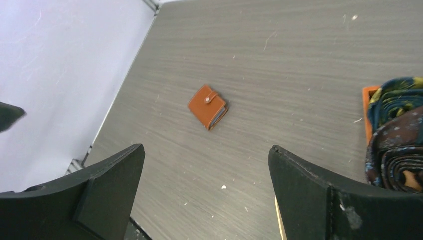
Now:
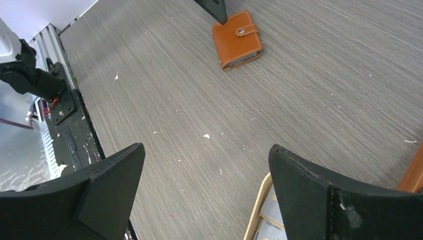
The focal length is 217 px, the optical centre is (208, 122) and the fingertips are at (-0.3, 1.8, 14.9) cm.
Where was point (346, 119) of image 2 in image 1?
[310, 126]
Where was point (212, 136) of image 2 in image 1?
[227, 185]
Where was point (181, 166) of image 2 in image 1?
[216, 220]
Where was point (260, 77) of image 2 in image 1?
[239, 126]
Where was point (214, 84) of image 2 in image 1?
[211, 147]
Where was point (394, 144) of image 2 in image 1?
[349, 127]
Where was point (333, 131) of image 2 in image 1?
[307, 138]
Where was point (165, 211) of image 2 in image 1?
out of view
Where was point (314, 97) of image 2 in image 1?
[282, 121]
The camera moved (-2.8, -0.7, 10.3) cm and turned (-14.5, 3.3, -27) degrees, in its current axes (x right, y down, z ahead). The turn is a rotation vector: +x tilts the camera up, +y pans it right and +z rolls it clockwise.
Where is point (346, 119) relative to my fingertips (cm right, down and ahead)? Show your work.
Match in image 1: (310, 126)
Lens distortion: small
Corrected for the turn = (310, 126) rotated by (14.5, -3.3, 27) degrees = (296, 115)
Disparity in x = 296 − 346 = -50 px
Pixels from centre = 296 − 208 = 88 px
Depth = (focal length × move right − pixels from centre × move ahead) ÷ disparity = (217 × (-2.8) − 88 × 10.3) ÷ (-50) = (-607.6 − 906.4) ÷ (-50) = -1514 ÷ (-50) = 30.3 cm
Right of the camera ≈ 19.5 cm
Down from the camera ≈ -0.5 cm
From the fingertips = (right, down, depth) − fingertips = (19.5, -0.5, 30.3) − (-0.3, 1.8, 14.9) = (19.8, -2.3, 15.4) cm
If I closed now, would that point be between the fingertips? no
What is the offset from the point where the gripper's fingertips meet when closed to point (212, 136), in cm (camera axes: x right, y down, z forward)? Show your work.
Match in image 1: (227, 185)
Lens distortion: small, but the point shifts too little to triangulate reliably
Estimated depth ≈ 36.3 cm
Right of the camera = (x − centre x) × depth ÷ focal length = (212 − 208) × 36.3 ÷ 217 = 0.7 cm
Down from the camera = (y − centre y) × depth ÷ focal length = (136 − 122) × 36.3 ÷ 217 = 2.3 cm
From the fingertips = (right, down, depth) − fingertips = (0.7, 2.3, 36.3) − (-0.3, 1.8, 14.9) = (1.0, 0.5, 21.4) cm
If I closed now, would that point be between the fingertips? no
